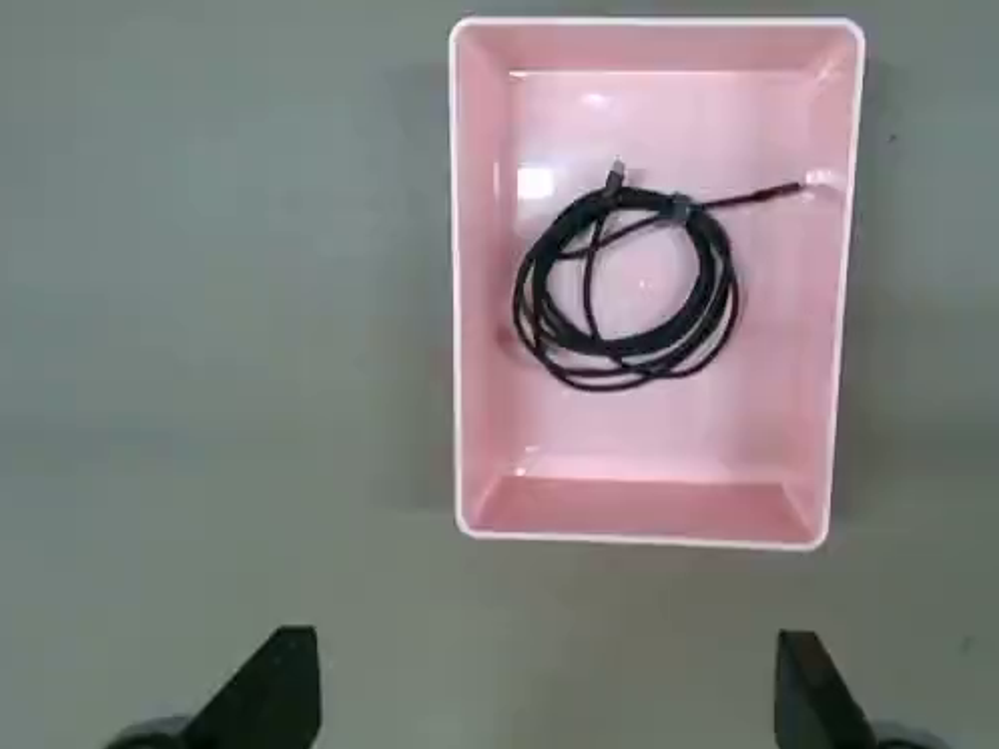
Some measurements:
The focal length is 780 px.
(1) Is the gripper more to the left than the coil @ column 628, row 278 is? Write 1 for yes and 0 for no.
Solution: 1
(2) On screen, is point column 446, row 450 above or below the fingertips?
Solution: Above.
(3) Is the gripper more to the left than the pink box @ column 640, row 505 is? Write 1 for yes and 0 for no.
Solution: 1
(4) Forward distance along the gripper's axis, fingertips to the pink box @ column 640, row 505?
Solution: About 40.4 cm.
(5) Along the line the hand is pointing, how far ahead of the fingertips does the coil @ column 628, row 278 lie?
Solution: Approximately 43.7 cm.
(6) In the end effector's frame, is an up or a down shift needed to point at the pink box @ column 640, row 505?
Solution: Down.
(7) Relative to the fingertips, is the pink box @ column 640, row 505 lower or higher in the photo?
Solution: Higher.
